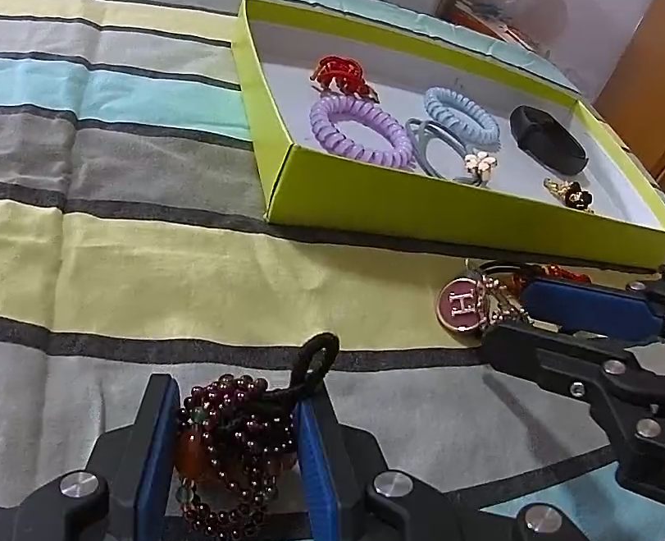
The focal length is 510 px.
Input: Next: the spot at pixel x=366, y=197 or the spot at pixel x=202, y=437, which is closer to the camera?
Output: The spot at pixel x=202, y=437
Input: Next: the spot at pixel x=83, y=419 or the spot at pixel x=509, y=52, which is closer to the camera?
Output: The spot at pixel x=83, y=419
Input: Next: the spot at pixel x=534, y=34 or the spot at pixel x=18, y=143, which is closer to the camera?
Output: The spot at pixel x=18, y=143
Input: So how far away from us is the spot at pixel x=160, y=193 in this picture, in meters?
Output: 0.169 metres
Input: how far the spot at pixel x=366, y=197 from the spot at pixel x=18, y=143
In meters, please.
Output: 0.131 metres
Input: If you stretched a string from the spot at pixel x=83, y=419 straight to the spot at pixel x=534, y=34, how long would it be, in meters?
Output: 1.832 metres
Input: If I drew a straight line from the spot at pixel x=160, y=193 to the spot at pixel x=509, y=52, how long would it be, in meters?
Output: 0.447 metres
